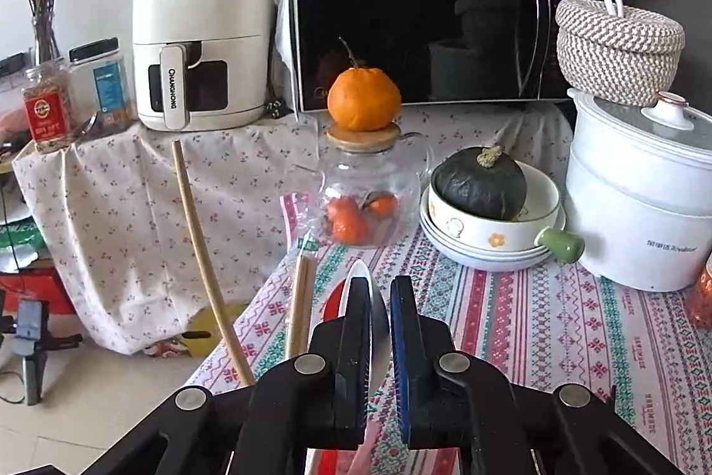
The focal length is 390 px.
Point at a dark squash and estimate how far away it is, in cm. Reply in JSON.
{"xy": [482, 182], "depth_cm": 38.5}
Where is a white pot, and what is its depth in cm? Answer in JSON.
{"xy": [668, 154], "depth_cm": 27.6}
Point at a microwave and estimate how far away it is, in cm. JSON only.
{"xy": [448, 9], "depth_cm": 49.0}
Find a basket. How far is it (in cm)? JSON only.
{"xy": [616, 52], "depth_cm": 34.2}
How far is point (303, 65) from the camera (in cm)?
47.6
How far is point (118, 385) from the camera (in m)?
0.538
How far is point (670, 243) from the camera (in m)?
0.307
